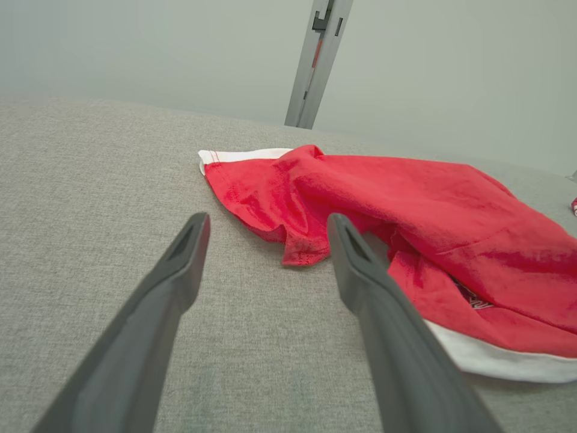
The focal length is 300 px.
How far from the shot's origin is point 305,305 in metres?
0.196

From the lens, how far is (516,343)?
0.610 feet

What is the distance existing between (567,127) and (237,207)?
1101 mm

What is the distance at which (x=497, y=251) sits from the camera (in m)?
0.201

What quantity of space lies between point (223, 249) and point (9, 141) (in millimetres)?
241

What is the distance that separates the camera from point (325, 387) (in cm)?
16.4

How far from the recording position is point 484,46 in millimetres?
692

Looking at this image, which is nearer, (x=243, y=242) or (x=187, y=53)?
(x=243, y=242)

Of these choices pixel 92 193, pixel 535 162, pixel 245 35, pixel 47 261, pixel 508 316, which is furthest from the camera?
pixel 535 162

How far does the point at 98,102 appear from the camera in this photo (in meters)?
0.352

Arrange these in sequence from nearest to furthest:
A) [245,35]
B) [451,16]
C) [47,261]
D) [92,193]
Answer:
[47,261] < [92,193] < [245,35] < [451,16]

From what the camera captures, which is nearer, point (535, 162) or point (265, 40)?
point (265, 40)

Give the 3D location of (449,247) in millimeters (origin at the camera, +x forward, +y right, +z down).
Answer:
(200, 105, 20)

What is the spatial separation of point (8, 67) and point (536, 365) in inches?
36.02

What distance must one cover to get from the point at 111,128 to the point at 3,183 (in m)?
0.122

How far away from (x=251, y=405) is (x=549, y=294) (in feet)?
0.691

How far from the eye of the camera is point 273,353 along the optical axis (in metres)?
0.169

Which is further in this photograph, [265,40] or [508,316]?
[265,40]

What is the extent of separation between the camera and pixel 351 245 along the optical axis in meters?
0.091

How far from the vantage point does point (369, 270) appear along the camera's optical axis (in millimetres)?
81

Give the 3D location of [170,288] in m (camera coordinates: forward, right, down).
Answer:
(0.074, -0.031, 0.019)

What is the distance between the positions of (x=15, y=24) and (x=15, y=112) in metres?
0.403

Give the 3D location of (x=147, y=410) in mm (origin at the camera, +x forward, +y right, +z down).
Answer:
(61, -30, 42)
